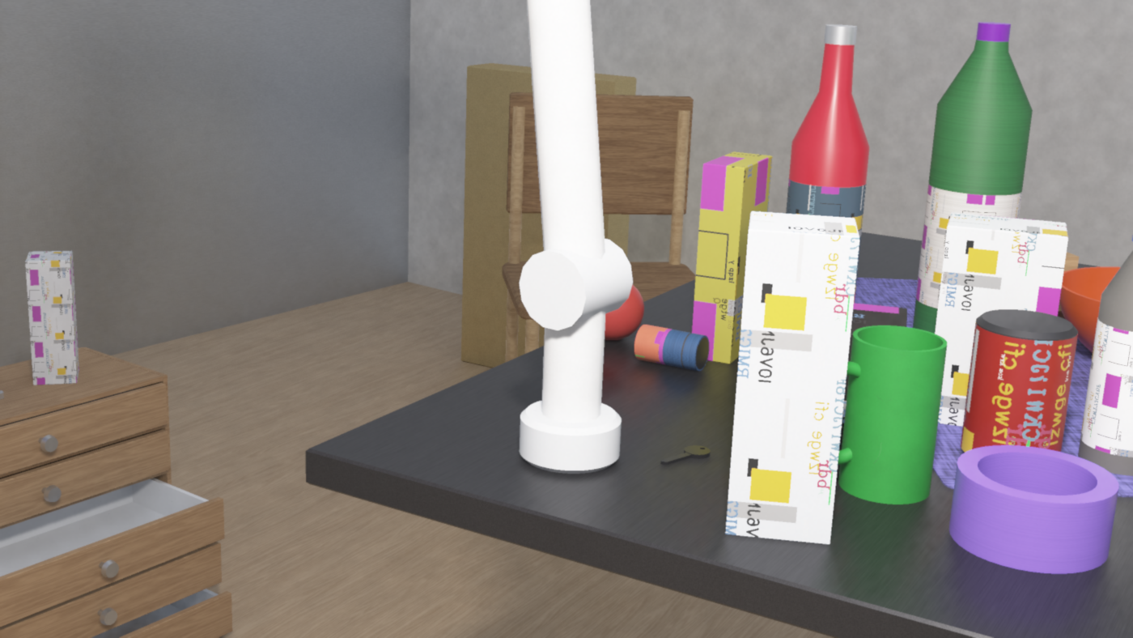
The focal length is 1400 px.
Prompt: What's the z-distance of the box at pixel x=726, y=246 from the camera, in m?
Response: 1.27m.

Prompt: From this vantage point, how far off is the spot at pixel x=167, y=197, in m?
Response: 4.00m.

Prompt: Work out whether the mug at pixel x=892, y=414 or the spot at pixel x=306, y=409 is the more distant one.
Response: The spot at pixel x=306, y=409.

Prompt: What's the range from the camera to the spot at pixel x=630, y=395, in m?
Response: 1.20m.

